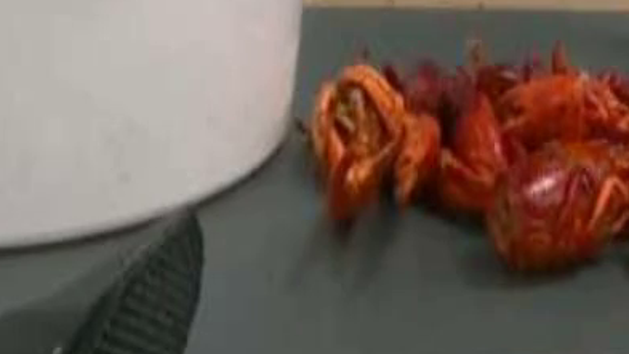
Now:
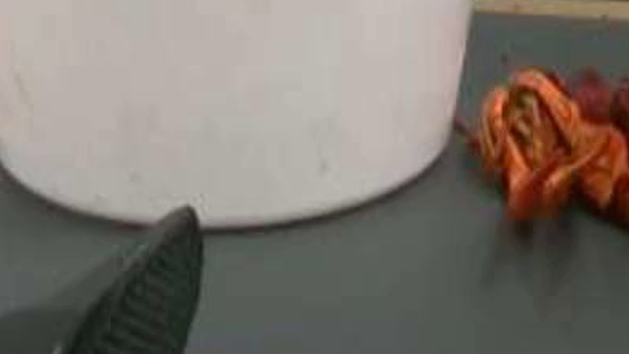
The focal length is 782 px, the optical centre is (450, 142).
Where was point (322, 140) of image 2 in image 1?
[120, 148]
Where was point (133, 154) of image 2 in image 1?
out of view
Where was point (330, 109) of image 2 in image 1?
[126, 116]
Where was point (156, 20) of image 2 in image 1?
out of view
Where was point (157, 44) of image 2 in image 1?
out of view
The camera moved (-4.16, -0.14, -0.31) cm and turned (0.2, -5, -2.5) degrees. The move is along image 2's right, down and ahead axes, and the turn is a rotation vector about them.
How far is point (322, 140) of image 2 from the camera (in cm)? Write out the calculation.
Match in image 1: (120, 148)
Lens distortion: small
With the camera's turn undone = (120, 148) rotated by (-0.2, 5, 2.5) degrees = (198, 138)
Parallax in x = 198 − 322 = -124 px
Pixels from centre = 198 − 450 = -252 px
Depth = (focal length × move right − pixels from centre × move ahead) ÷ parallax = (782 × (-4.16) − (-252) × (-0.31)) ÷ (-124) = (-3253.12 − 78.12) ÷ (-124) = -3331.24 ÷ (-124) = 26.9 cm
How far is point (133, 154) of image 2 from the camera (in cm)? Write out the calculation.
Match in image 1: out of view, so can't triangulate
Estimated depth ≈ 25.7 cm
